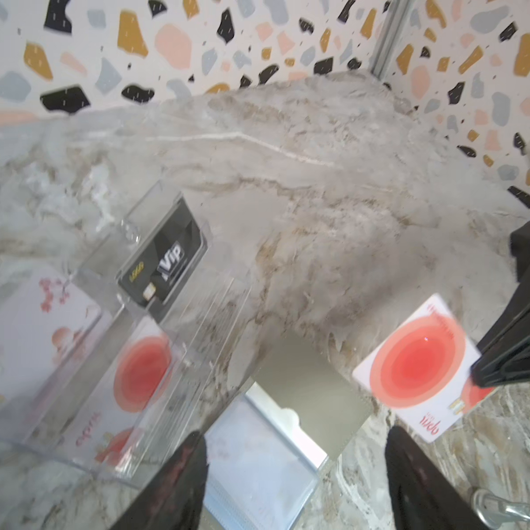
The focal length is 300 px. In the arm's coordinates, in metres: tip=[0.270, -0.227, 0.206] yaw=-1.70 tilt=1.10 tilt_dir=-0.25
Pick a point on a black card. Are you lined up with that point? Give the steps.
Black card: pixel (169, 255)
Where the gripper would land if it went straight down: (245, 479)
Offset right in the picture ≈ -0.084 m
Offset up in the picture ≈ 0.149 m
Picture right, in the arm's axes = (cos(yaw), sin(yaw)) = (cos(-1.70), sin(-1.70)) = (-0.129, -0.992)
Picture up, in the arm's axes = (-sin(yaw), cos(yaw)) = (0.992, -0.129)
Move = offset right · picture right + offset up · picture up = -0.084 · (-0.129, -0.992) + 0.149 · (0.992, -0.129) = (0.159, 0.064) m
Goal = tip + move = (0.270, -0.227) + (0.159, 0.064) = (0.429, -0.163) m
Distance to move = √(0.159² + 0.064²) = 0.171 m
Lined up (within 0.02 m)? 0.171 ≥ 0.02, so no
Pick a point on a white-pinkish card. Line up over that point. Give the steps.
White-pinkish card: pixel (414, 372)
Where the gripper would land if it went straight down: (245, 479)
Offset right in the picture ≈ 0.070 m
Offset up in the picture ≈ 0.036 m
Picture right, in the arm's axes = (cos(yaw), sin(yaw)) = (cos(-1.70), sin(-1.70)) = (-0.129, -0.992)
Picture up, in the arm's axes = (-sin(yaw), cos(yaw)) = (0.992, -0.129)
Move = offset right · picture right + offset up · picture up = 0.070 · (-0.129, -0.992) + 0.036 · (0.992, -0.129) = (0.027, -0.074) m
Goal = tip + move = (0.270, -0.227) + (0.027, -0.074) = (0.297, -0.301) m
Distance to move = √(0.027² + (-0.074)²) = 0.079 m
Lined up already (within 0.02 m)? 0.079 ≥ 0.02, so no
